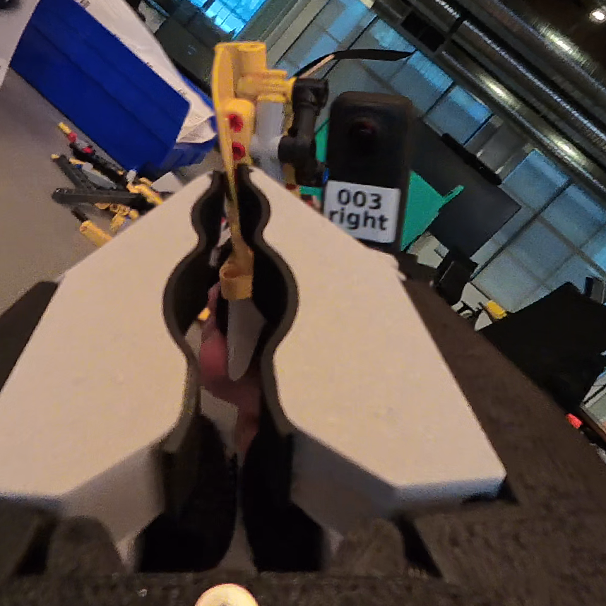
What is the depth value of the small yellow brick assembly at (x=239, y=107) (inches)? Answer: 5.3 in.
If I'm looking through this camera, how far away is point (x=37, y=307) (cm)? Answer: The depth is 8.6 cm.
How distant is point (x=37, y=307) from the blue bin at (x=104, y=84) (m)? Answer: The distance is about 0.542 m.
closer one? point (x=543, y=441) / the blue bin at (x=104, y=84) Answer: Should be point (x=543, y=441).
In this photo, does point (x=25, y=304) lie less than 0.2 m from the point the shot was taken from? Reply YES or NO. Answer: YES
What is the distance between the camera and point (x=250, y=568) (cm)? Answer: Around 26.4 cm.
